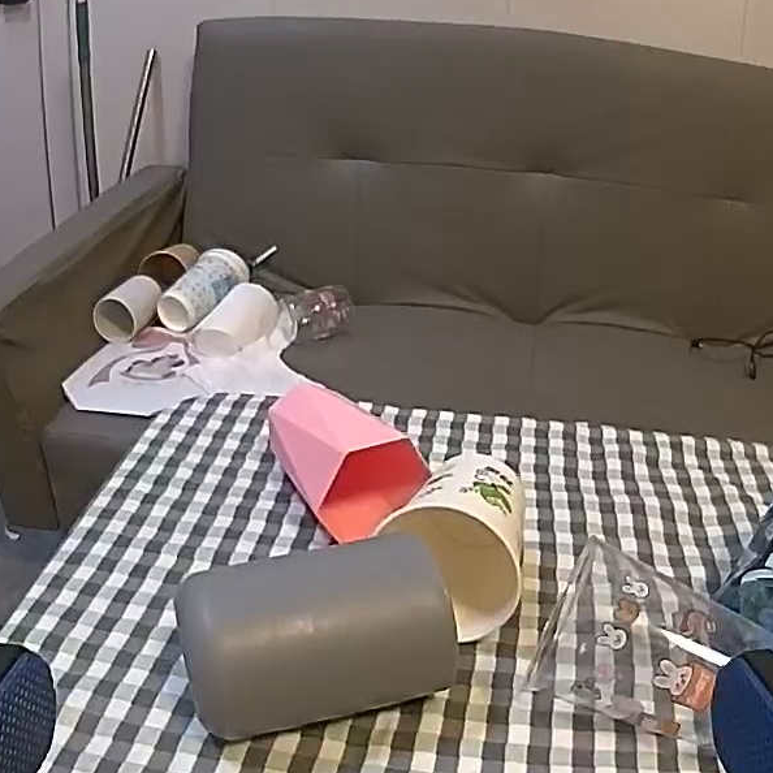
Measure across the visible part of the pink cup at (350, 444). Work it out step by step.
Real span ≈ 5.7 cm
Edges: (297, 489), (380, 419)
Span in pixels = sqrt((380 - 297)^2 + (489 - 419)^2) = 109 px
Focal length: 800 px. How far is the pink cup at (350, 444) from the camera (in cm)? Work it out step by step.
Depth = focal length * real span / span in pixels = 800 * 5.7 / 109 = 41.8 cm
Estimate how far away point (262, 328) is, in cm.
111.4
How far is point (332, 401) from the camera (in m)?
0.453
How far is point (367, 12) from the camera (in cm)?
120.8
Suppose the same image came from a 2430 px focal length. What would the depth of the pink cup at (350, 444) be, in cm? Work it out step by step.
Depth = focal length * real span / span in pixels = 2430 * 5.7 / 109 = 127.1 cm
